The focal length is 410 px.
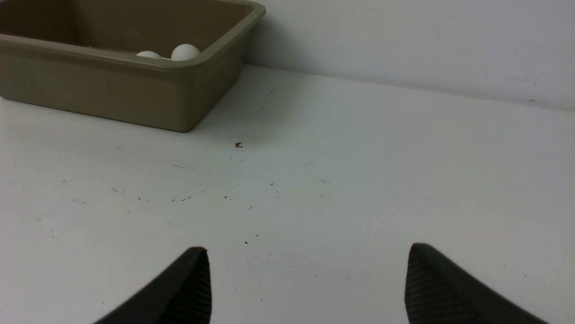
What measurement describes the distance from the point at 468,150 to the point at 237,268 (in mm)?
288

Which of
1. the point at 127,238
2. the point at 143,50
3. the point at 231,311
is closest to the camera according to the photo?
the point at 231,311

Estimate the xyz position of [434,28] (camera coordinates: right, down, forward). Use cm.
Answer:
(17.8, -18.2, 53.0)

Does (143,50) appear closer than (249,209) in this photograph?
No

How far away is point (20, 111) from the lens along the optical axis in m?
0.47

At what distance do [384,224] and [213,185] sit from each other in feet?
0.53

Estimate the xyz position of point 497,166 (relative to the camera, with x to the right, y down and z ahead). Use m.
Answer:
(0.209, -0.003, 0.428)

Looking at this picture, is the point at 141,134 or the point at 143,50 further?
the point at 143,50

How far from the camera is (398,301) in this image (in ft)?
0.95

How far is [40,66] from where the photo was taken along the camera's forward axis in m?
0.42

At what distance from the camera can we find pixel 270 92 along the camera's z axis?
541 millimetres

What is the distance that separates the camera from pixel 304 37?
57.5 centimetres

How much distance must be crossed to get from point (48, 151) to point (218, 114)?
18.1cm

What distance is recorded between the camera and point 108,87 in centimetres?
42.0

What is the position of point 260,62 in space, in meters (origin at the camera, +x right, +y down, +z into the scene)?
(-0.054, -0.161, 0.612)

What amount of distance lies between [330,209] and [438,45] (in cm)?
30.9

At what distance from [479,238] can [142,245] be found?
0.28 metres

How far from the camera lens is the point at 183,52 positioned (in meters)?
0.53

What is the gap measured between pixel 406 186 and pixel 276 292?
17.4 cm

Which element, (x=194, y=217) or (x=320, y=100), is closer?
(x=194, y=217)

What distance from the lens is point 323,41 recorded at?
57.3cm

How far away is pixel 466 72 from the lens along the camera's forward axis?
555 mm

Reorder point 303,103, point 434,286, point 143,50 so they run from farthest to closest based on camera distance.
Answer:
point 143,50
point 303,103
point 434,286
